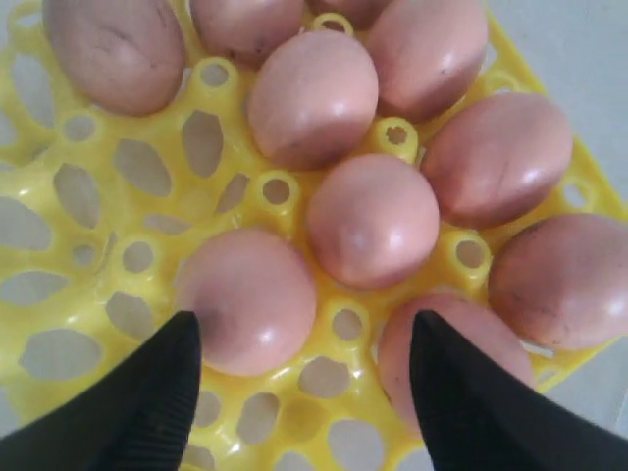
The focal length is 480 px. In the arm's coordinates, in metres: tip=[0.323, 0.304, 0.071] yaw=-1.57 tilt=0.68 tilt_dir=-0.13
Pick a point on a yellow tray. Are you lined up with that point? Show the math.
Yellow tray: at (125, 257)
Where the gripper would land, going straight down: (304, 346)
Offset right in the picture ≈ -0.054 m
Offset up in the picture ≈ 0.027 m
Picture right, in the arm's axes = (cos(yaw), sin(yaw)) = (cos(-1.57), sin(-1.57)) = (0.001, -1.000)
Picture up, in the arm's axes = (-sin(yaw), cos(yaw)) = (1.000, 0.001)
Move = offset right * picture right + offset up * picture up = -0.054 * (0.001, -1.000) + 0.027 * (1.000, 0.001) = (0.027, 0.054) m
Target = tip + move = (0.323, 0.304) + (0.027, 0.054) = (0.350, 0.358) m
Length of the move = sqrt(0.027^2 + 0.054^2) = 0.060 m
Lined up (within 0.02 m)? 0.060 >= 0.02, so no
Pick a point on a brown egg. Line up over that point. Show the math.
Brown egg: at (312, 103)
Where the gripper would land, going straight down: (304, 346)
Offset right in the picture ≈ 0.000 m
Offset up in the picture ≈ 0.072 m
Picture right, in the arm's axes = (cos(yaw), sin(yaw)) = (cos(-1.57), sin(-1.57)) = (0.001, -1.000)
Picture up, in the arm's axes = (-sin(yaw), cos(yaw)) = (1.000, 0.001)
Move = offset right * picture right + offset up * picture up = 0.000 * (0.001, -1.000) + 0.072 * (1.000, 0.001) = (0.072, 0.000) m
Target = tip + move = (0.323, 0.304) + (0.072, 0.000) = (0.395, 0.304) m
Length of the move = sqrt(0.072^2 + 0.000^2) = 0.072 m
Lined up already (within 0.02 m)? 0.072 >= 0.02, so no
